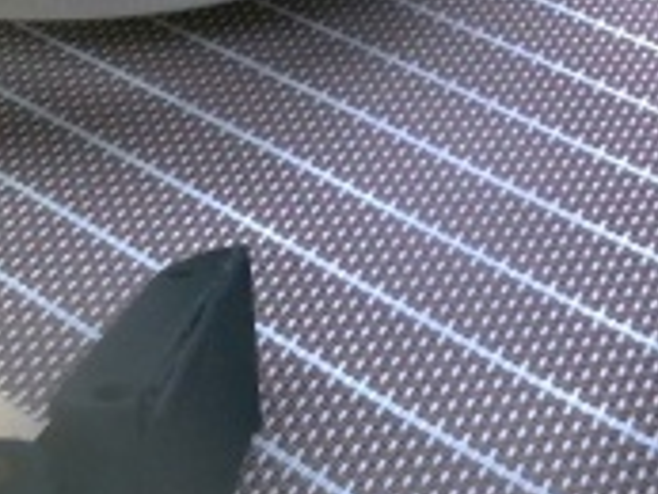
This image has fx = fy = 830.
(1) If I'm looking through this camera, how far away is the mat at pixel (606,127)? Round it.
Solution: It's roughly 5 in from the lens.
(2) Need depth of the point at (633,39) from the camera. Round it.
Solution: About 5 in.
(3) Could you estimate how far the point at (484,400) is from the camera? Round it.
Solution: Maybe 4 in.
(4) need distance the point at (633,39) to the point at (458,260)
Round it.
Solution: Roughly 2 in.
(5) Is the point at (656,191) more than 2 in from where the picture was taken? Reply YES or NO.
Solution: YES
